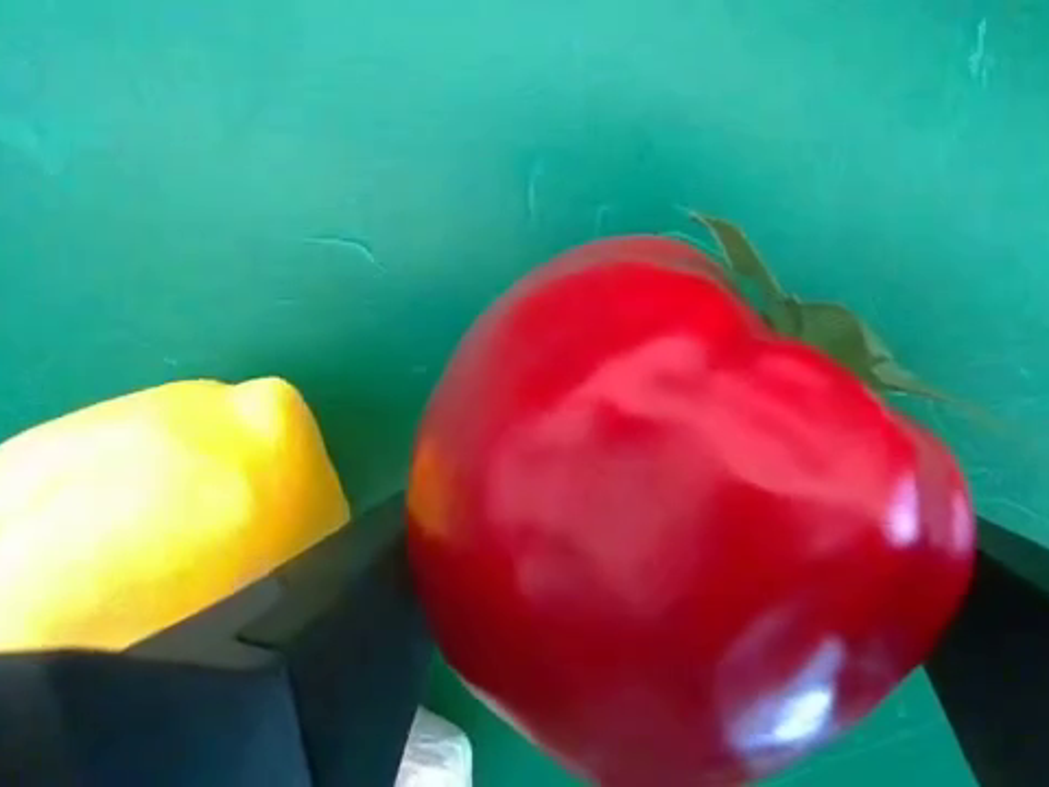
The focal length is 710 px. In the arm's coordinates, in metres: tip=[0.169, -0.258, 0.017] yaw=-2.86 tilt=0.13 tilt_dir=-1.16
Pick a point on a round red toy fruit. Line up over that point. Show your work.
Round red toy fruit: at (693, 521)
Where the gripper would land: (690, 520)
Gap right in the image: about -0.003 m
Gap up in the image: about 0.015 m
Image right, in the arm's axes = (cos(yaw), sin(yaw)) = (cos(-2.86), sin(-2.86)) = (-0.961, -0.278)
Image up, in the arm's axes = (-sin(yaw), cos(yaw)) = (0.278, -0.961)
Move = gap right * image right + gap up * image up = -0.003 * (-0.961, -0.278) + 0.015 * (0.278, -0.961) = (0.007, -0.014) m
Target = tip + move = (0.169, -0.258) + (0.007, -0.014) = (0.176, -0.272) m
Length of the move = sqrt(0.007^2 + (-0.014)^2) = 0.016 m
Already lined up (within 0.02 m)? 0.016 < 0.02, so yes
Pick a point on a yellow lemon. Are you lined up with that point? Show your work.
Yellow lemon: at (154, 499)
Where the gripper would land: (690, 520)
Gap right in the image: about -0.070 m
Gap up in the image: about 0.010 m
Image right, in the arm's axes = (cos(yaw), sin(yaw)) = (cos(-2.86), sin(-2.86)) = (-0.961, -0.278)
Image up, in the arm's axes = (-sin(yaw), cos(yaw)) = (0.278, -0.961)
Move = gap right * image right + gap up * image up = -0.070 * (-0.961, -0.278) + 0.010 * (0.278, -0.961) = (0.070, 0.010) m
Target = tip + move = (0.169, -0.258) + (0.070, 0.010) = (0.239, -0.248) m
Length of the move = sqrt(0.070^2 + 0.010^2) = 0.071 m
Lined up (within 0.02 m)? 0.071 >= 0.02, so no
